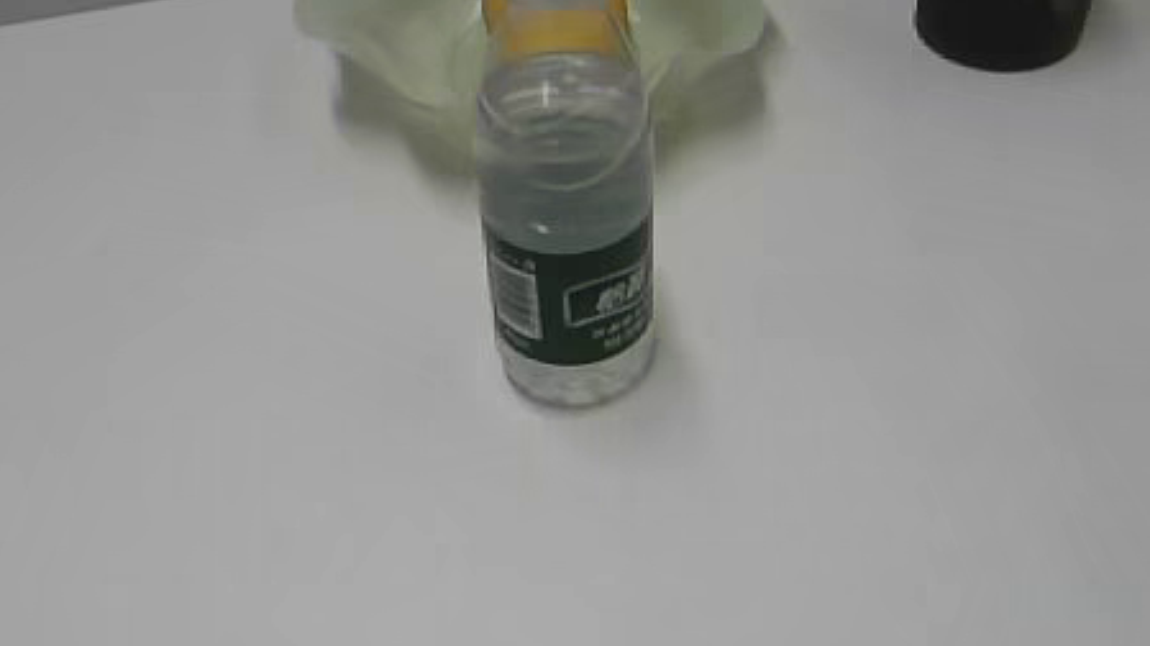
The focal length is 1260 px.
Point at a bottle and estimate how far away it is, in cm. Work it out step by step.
Position in the image: (562, 134)
Endpoints: (477, 168), (651, 166)
Size in the image = sqrt((651 - 477)**2 + (168 - 166)**2) = 174 px
Real size ~ 5.5 cm
Distance from the camera = focal length * real size / size in the image = 1260 * 5.5 / 174 = 39.8 cm
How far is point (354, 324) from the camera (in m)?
0.496
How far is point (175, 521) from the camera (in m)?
0.439
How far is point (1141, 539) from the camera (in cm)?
42.1
